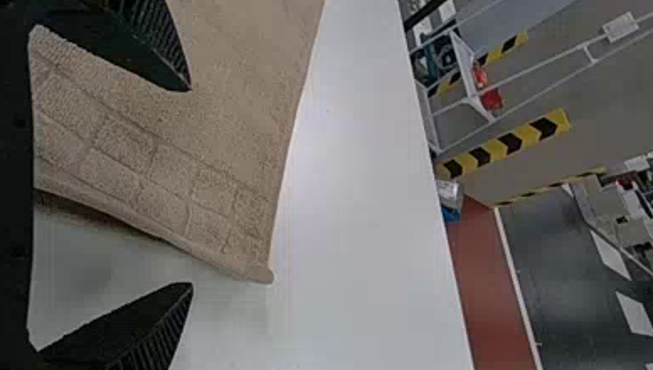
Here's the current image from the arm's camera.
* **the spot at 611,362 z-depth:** 3555 mm.
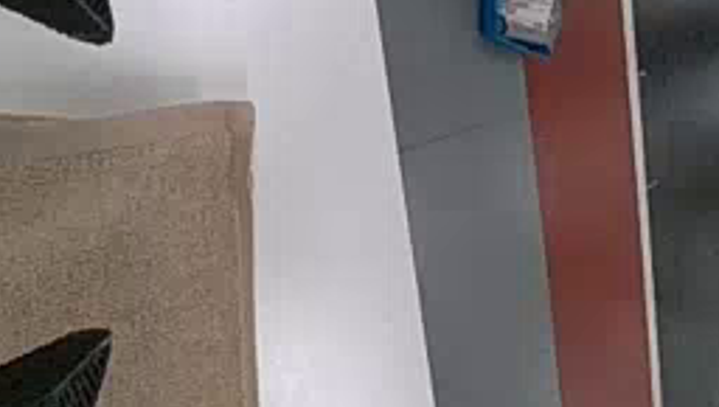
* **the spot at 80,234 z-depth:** 248 mm.
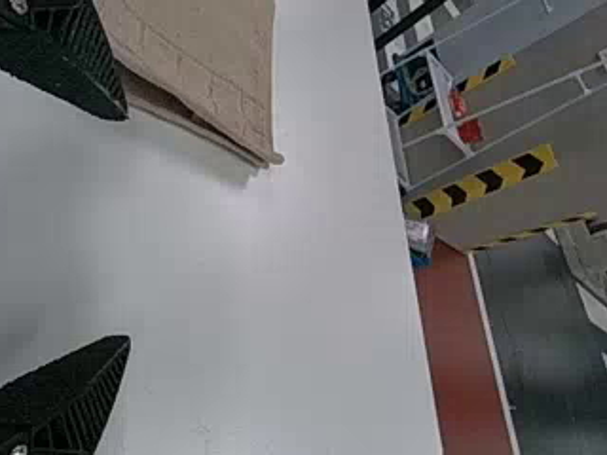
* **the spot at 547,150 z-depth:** 1968 mm.
